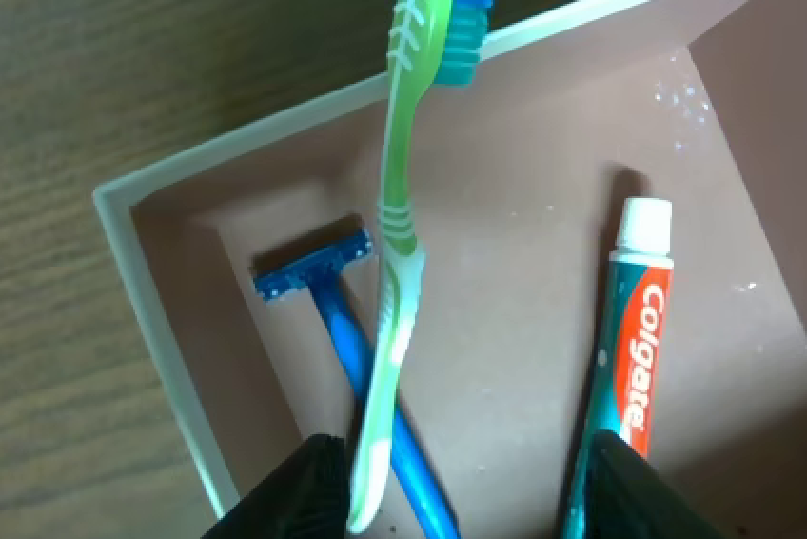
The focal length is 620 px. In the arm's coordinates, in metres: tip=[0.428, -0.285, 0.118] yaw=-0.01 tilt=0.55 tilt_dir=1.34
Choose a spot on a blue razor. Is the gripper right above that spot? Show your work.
Blue razor: at (313, 273)
Spot straight below the gripper: (402, 370)
Gap right in the picture ≈ -0.031 m
Gap up in the picture ≈ 0.034 m
Picture right, in the arm's axes = (cos(yaw), sin(yaw)) = (cos(-0.01), sin(-0.01)) = (1.000, -0.010)
Picture up, in the arm's axes = (-sin(yaw), cos(yaw)) = (0.010, 1.000)
Move = gap right × picture right + gap up × picture up = -0.031 × (1.000, -0.010) + 0.034 × (0.010, 1.000) = (-0.031, 0.034) m
Target = tip + move = (0.428, -0.285) + (-0.031, 0.034) = (0.397, -0.251) m
Distance to move = √((-0.031)² + 0.034²) = 0.046 m
Lined up (within 0.02 m)? 0.046 ≥ 0.02, so no
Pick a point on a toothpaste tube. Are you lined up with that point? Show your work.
Toothpaste tube: at (642, 265)
Spot straight below the gripper: (402, 370)
Gap right in the picture ≈ 0.078 m
Gap up in the picture ≈ 0.037 m
Picture right, in the arm's axes = (cos(yaw), sin(yaw)) = (cos(-0.01), sin(-0.01)) = (1.000, -0.010)
Picture up, in the arm's axes = (-sin(yaw), cos(yaw)) = (0.010, 1.000)
Move = gap right × picture right + gap up × picture up = 0.078 × (1.000, -0.010) + 0.037 × (0.010, 1.000) = (0.078, 0.036) m
Target = tip + move = (0.428, -0.285) + (0.078, 0.036) = (0.506, -0.249) m
Distance to move = √(0.078² + 0.036²) = 0.086 m
Lined up (within 0.02 m)? 0.086 ≥ 0.02, so no
